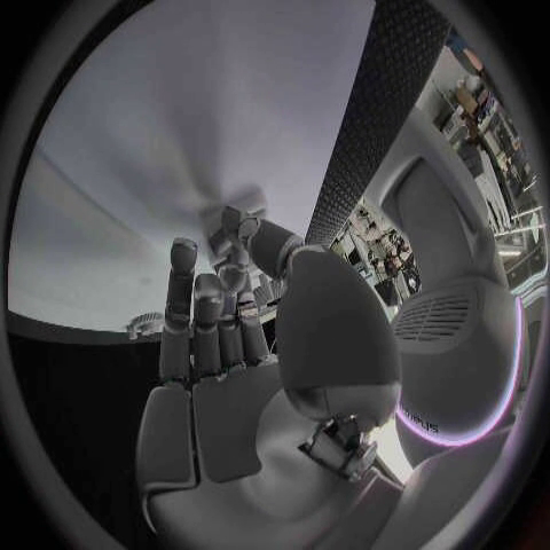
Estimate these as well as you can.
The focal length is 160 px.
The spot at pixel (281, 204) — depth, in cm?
About 14.5 cm.
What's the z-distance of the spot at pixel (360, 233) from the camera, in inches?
About 86.1 in.
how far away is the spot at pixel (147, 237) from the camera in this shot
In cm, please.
About 9.8 cm.
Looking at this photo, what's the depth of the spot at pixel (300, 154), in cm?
About 10.1 cm.
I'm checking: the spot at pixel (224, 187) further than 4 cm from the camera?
Yes.
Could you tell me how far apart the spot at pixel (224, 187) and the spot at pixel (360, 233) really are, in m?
About 2.592 m.
